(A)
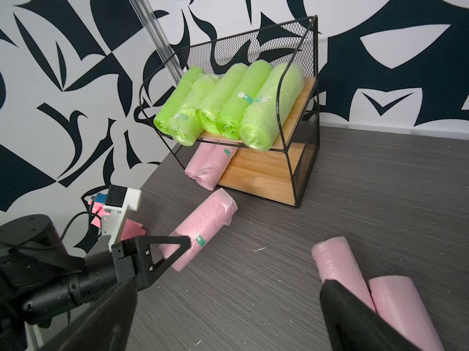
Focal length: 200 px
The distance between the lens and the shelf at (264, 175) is 17.9 inches.
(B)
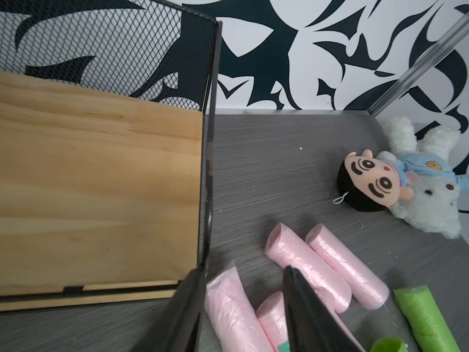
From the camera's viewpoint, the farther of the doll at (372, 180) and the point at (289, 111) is the point at (289, 111).
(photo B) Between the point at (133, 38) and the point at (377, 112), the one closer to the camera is the point at (133, 38).
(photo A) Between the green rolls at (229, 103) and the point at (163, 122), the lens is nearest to the green rolls at (229, 103).
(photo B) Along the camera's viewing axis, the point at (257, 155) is 17.0 inches out.
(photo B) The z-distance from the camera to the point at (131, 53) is 13.0 inches.
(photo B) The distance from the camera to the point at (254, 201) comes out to 14.7 inches.
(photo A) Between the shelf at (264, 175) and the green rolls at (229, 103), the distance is 7.9 inches.
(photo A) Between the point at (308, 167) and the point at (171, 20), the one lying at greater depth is the point at (171, 20).
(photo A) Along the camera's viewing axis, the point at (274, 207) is 16.4 inches out.
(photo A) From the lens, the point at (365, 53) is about 15.1 inches away.
